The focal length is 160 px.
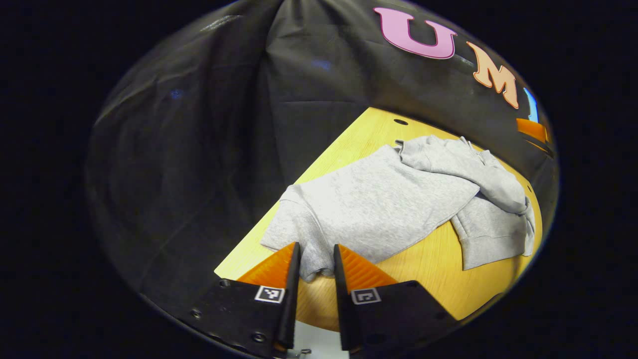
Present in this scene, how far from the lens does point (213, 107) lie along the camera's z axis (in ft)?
1.109

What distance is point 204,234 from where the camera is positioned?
0.417 m

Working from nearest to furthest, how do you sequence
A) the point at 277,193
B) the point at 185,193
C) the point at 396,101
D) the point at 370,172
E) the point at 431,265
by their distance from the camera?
the point at 431,265 → the point at 370,172 → the point at 185,193 → the point at 396,101 → the point at 277,193

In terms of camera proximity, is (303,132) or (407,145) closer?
(407,145)

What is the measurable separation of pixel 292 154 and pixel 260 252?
59.2 cm

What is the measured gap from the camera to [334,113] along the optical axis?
54.1 centimetres

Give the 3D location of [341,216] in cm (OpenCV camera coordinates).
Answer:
(2.6, 4.3, 17.2)

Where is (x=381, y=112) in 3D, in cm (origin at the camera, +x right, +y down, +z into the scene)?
(23.3, -29.4, 50.7)

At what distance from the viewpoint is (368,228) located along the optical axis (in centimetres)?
16.0

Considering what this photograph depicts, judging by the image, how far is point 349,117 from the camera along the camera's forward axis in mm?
547

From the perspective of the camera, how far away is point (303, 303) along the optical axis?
10.5 centimetres

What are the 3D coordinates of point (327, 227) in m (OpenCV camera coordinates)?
(0.010, 0.054, 0.161)

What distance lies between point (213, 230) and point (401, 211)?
57.5 cm

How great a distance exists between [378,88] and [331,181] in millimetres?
484

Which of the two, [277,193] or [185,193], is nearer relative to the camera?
[185,193]

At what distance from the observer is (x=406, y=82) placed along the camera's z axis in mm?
379

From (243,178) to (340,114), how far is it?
0.455m

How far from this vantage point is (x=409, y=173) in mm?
213

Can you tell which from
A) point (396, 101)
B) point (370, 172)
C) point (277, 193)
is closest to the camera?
point (370, 172)

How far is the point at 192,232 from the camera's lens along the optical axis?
1.200 feet

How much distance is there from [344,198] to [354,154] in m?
0.134

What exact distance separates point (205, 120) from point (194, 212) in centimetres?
30.7

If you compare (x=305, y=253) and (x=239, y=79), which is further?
(x=239, y=79)
